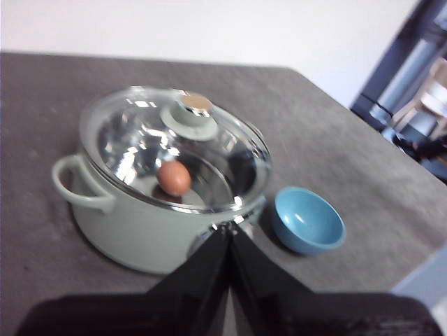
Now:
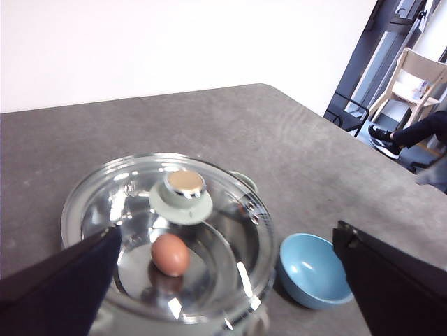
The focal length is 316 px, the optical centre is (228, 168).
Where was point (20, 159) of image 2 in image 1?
[51, 91]
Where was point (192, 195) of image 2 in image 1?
[200, 114]
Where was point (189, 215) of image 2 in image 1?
[195, 133]
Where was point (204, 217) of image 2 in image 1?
[207, 138]
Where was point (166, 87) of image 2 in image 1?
[193, 55]
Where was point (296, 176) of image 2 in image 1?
[305, 149]
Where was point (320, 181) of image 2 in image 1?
[328, 158]
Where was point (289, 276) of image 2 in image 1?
[281, 219]
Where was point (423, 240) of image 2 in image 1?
[422, 224]
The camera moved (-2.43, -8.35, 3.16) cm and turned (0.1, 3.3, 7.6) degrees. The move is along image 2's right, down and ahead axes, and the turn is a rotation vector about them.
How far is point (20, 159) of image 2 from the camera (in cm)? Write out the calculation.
Match in image 1: (51, 91)
Lens distortion: small
Corrected for the turn = (51, 91) rotated by (-0.1, -3.3, -7.6) degrees = (17, 115)
Shift in y = 115 - 159 = -44 px
Pixels from centre = 115 - 168 = -53 px
Depth = (focal length * move down - pixels from centre * move ahead) / shift = (316 * (-8.35) - (-53) * 3.16) / (-44) = (-2638.6 - (-167.48)) / (-44) = -2471.12 / (-44) = 56.2 cm
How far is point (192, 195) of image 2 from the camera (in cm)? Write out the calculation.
Match in image 1: (200, 114)
Lens distortion: small
Corrected for the turn = (200, 114) rotated by (-0.1, -3.3, -7.6) degrees = (175, 120)
Shift in y = 120 - 195 = -75 px
Pixels from centre = 120 - 168 = -48 px
Depth = (focal length * move down - pixels from centre * move ahead) / shift = (316 * (-8.35) - (-48) * 3.16) / (-75) = (-2638.6 - (-151.68)) / (-75) = -2486.92 / (-75) = 33.2 cm
